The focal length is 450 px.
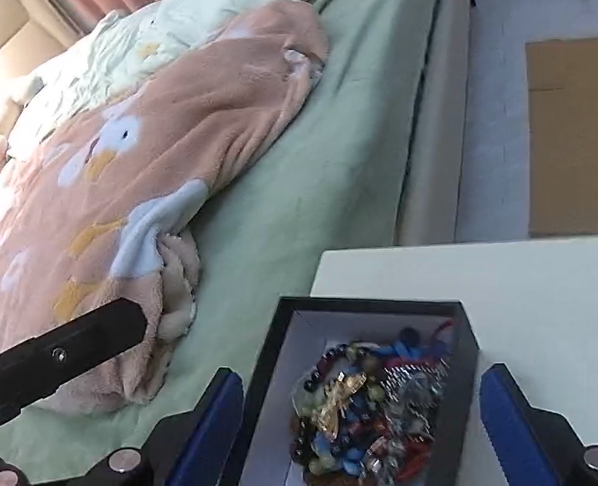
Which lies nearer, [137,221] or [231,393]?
[231,393]

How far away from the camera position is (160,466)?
78 mm

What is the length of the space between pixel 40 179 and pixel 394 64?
599mm

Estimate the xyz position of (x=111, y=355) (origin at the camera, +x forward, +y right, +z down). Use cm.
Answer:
(15.3, -7.0, 4.1)

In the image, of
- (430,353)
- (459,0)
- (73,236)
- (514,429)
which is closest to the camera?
(514,429)

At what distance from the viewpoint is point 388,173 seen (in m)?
0.487

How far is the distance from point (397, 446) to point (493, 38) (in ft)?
4.405

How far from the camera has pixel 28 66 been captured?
6.364 feet

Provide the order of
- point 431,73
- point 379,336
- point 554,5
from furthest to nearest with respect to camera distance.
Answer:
point 554,5 > point 431,73 > point 379,336

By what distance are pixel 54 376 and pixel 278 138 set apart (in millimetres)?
408

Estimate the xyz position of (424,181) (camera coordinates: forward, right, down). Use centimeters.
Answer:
(60.0, 17.2, -8.7)

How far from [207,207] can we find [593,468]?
45.5cm

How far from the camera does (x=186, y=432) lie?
3.46 inches

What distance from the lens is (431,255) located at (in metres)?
0.295

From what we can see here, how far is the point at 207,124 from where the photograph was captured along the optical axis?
0.498 meters

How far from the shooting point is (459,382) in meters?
0.197

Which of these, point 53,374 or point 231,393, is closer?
point 231,393

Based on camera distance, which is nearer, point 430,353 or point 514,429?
point 514,429

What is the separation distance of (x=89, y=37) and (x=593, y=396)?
1.585 meters

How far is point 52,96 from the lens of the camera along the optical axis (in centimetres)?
119.0

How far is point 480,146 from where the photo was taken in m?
0.952

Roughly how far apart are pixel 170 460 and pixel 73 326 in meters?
0.088

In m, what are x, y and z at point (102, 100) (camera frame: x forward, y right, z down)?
(0.924, -0.458, -0.322)
